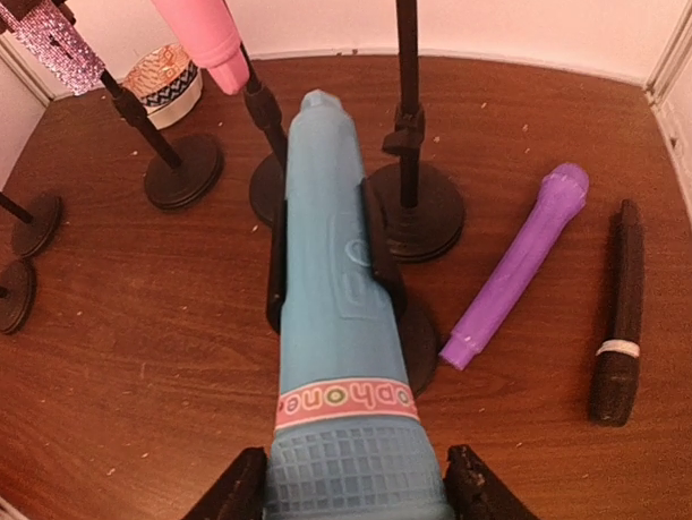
The real-world distance between the spot at pixel [80, 233] and the spot at pixel [276, 150] is approximately 32.2 cm.
In this image, the depth of the spot at pixel [276, 150] is roughly 34.3 cm.
The photo places the spot at pixel [400, 282] at a depth of 10.7 cm.
The spot at pixel [317, 209] appears at a camera distance of 12.2 cm.
The camera sees the spot at pixel [80, 233] at a depth of 44.0 cm.
